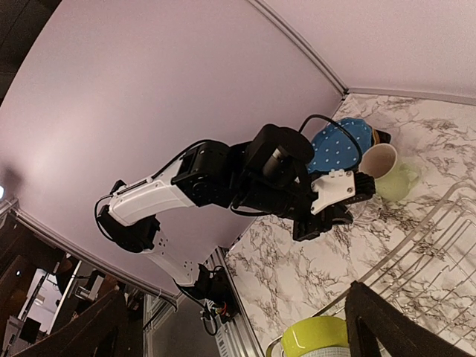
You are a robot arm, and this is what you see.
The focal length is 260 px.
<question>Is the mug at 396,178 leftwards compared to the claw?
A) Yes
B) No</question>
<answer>B) No</answer>
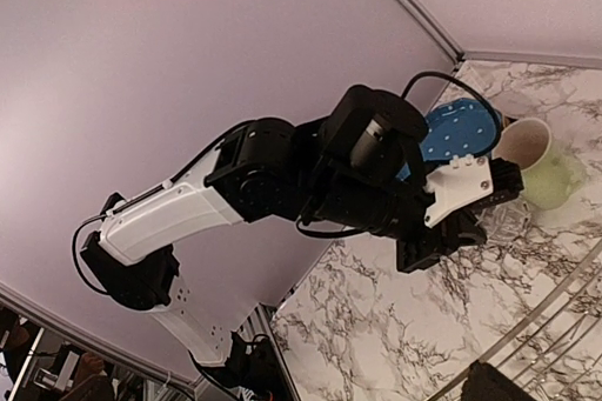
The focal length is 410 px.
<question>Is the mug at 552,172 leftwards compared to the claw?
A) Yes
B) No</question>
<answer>B) No</answer>
